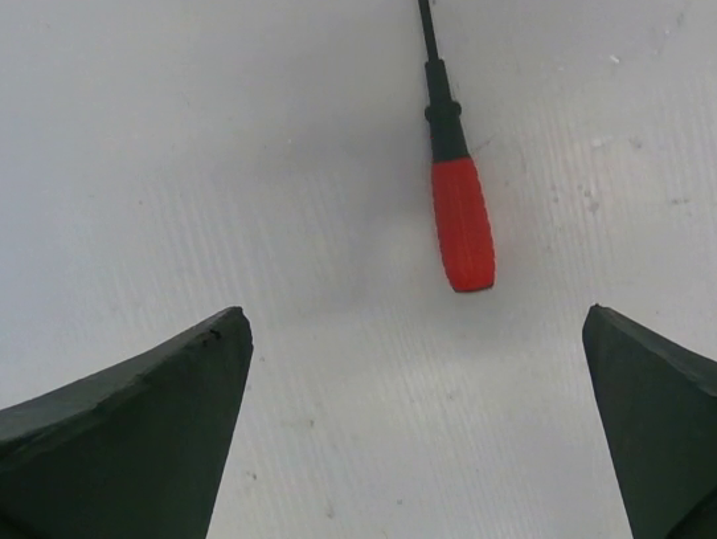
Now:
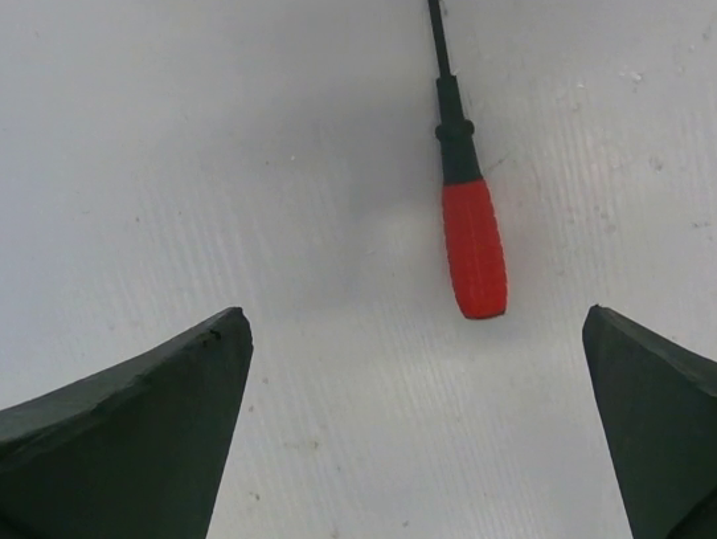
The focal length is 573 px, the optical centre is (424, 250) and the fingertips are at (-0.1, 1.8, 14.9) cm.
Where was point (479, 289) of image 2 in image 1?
[468, 262]
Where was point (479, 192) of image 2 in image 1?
[466, 169]
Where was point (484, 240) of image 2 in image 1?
[472, 215]
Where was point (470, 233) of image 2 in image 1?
[458, 208]
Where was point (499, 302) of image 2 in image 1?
[487, 276]
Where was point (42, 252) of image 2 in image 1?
[49, 236]
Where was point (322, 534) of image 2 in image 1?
[317, 513]
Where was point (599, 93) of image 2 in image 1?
[579, 76]
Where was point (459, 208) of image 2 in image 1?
[448, 184]
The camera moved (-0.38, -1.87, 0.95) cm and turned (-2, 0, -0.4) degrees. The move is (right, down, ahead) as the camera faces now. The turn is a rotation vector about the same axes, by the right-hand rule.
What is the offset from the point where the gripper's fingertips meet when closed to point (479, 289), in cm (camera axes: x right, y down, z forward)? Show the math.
Match in image 1: (468, 262)
Lens distortion: small
With the camera's turn undone = (468, 262) rotated by (2, 0, 0.4) degrees = (468, 242)
Parallax in y = 242 - 289 = -47 px
Pixels from centre = 242 - 250 = -8 px
Depth = (focal length * move down - pixels from centre * move ahead) / parallax = (573 * (-1.87) - (-8) * 0.95) / (-47) = (-1071.51 - (-7.6)) / (-47) = -1063.91 / (-47) = 22.6 cm
Right of the camera = (x - centre x) * depth / focal length = (479 - 424) * 22.6 / 573 = 2.2 cm
Down from the camera = (y - centre y) * depth / focal length = (289 - 250) * 22.6 / 573 = 1.5 cm
From the fingertips = (right, down, depth) - fingertips = (2.2, 1.5, 22.6) - (-0.1, 1.8, 14.9) = (2.3, -0.3, 7.7) cm
Between the fingers? no
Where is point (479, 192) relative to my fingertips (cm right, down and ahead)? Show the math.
Match in image 1: (466, 169)
Lens distortion: small
With the camera's turn undone = (466, 169) rotated by (2, 0, 0.4) degrees = (467, 149)
Parallax in y = 149 - 192 = -43 px
Pixels from centre = 149 - 250 = -101 px
Depth = (focal length * move down - pixels from centre * move ahead) / parallax = (573 * (-1.87) - (-101) * 0.95) / (-43) = (-1071.51 - (-95.95)) / (-43) = -975.56 / (-43) = 22.7 cm
Right of the camera = (x - centre x) * depth / focal length = (479 - 424) * 22.7 / 573 = 2.2 cm
Down from the camera = (y - centre y) * depth / focal length = (192 - 250) * 22.7 / 573 = -2.3 cm
From the fingertips = (right, down, depth) - fingertips = (2.2, -2.3, 22.7) - (-0.1, 1.8, 14.9) = (2.3, -4.1, 7.8) cm
Between the fingers? no
